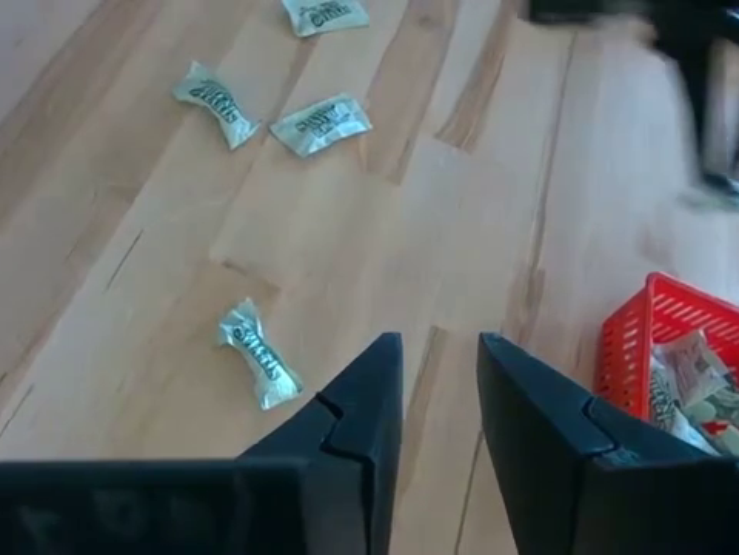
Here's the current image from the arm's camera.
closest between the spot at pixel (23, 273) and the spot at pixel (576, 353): spot at pixel (23, 273)
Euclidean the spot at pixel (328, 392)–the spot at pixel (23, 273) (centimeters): 23.2
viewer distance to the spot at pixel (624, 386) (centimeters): 26.7
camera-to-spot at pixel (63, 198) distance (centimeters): 26.5
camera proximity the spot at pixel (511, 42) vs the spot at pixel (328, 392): spot at pixel (328, 392)
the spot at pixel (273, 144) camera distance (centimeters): 30.6
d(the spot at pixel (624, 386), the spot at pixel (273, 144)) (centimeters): 24.6
